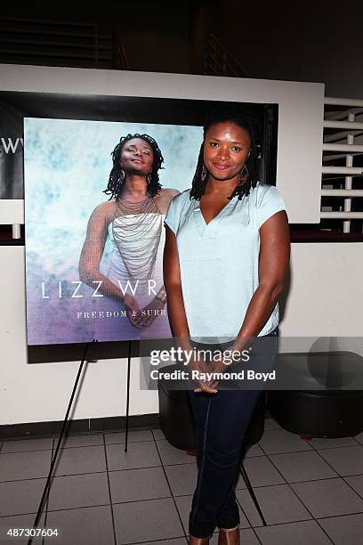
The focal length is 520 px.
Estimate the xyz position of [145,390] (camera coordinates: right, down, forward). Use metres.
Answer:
(-0.22, 0.71, 3.10)

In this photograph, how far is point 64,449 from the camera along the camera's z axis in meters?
2.84

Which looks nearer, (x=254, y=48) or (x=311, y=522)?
(x=311, y=522)

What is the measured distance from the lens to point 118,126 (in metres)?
2.33

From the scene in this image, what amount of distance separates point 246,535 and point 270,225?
128cm

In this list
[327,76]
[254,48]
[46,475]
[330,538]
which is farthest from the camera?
[254,48]

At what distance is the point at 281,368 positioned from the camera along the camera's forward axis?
2.97 metres

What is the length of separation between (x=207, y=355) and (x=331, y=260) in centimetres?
159

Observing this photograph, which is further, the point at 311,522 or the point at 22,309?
the point at 22,309

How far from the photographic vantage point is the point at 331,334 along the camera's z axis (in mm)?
3252

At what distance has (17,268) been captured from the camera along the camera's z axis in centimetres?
278

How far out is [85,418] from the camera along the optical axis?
302 centimetres

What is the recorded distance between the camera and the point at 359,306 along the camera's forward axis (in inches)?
128

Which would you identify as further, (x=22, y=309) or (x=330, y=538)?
(x=22, y=309)

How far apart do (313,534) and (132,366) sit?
1.35 m

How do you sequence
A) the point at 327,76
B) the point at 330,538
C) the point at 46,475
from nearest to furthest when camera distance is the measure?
the point at 330,538 → the point at 46,475 → the point at 327,76

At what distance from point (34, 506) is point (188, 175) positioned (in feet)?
5.35

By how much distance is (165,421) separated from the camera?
2850 mm

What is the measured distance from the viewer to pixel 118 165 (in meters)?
2.32

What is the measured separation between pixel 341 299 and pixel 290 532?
1.51 metres

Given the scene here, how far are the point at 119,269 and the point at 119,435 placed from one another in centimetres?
118

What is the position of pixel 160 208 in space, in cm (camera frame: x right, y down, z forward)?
(-9, -29, 233)

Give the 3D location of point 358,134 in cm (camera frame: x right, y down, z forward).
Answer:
(113, -88, 330)
